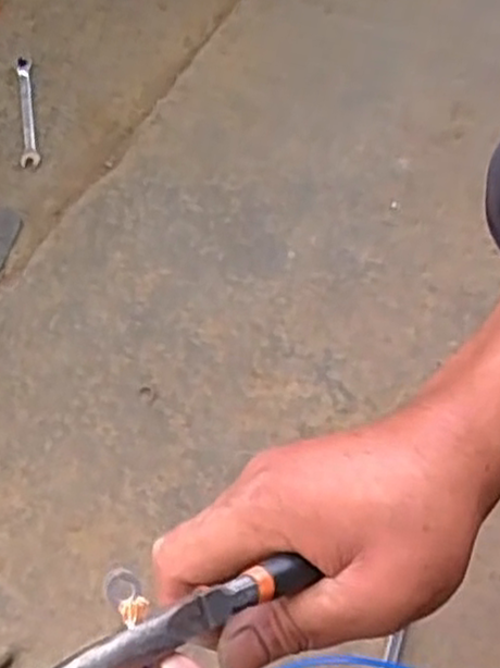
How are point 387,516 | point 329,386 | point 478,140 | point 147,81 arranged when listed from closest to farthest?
1. point 387,516
2. point 329,386
3. point 478,140
4. point 147,81

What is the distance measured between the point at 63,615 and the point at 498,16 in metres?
0.76

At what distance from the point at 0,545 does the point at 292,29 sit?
61.1 centimetres

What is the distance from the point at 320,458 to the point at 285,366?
0.39 meters

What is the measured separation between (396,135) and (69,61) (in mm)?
390

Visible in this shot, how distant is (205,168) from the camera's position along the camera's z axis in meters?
0.80

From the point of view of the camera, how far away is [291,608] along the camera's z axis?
11.43 inches

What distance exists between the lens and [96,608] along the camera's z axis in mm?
642

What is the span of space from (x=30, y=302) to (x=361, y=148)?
1.198 feet

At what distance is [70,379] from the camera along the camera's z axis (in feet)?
2.33

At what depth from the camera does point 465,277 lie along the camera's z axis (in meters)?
0.72

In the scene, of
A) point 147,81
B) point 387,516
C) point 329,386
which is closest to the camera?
point 387,516

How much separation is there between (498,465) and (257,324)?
1.377 feet

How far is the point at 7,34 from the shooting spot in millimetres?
890

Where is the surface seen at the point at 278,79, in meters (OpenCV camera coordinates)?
(0.032, -0.284, 0.845)

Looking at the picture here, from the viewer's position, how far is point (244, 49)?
85.0 centimetres

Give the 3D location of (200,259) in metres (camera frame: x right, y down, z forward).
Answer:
(-0.048, -0.073, 0.747)

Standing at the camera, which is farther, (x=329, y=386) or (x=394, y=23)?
(x=394, y=23)

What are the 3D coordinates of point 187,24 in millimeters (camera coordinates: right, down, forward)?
(-75, -372, 901)

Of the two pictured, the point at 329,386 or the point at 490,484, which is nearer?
the point at 490,484

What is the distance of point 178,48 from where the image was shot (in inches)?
34.98

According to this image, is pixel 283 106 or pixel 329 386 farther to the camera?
pixel 283 106

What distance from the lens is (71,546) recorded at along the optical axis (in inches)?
25.56
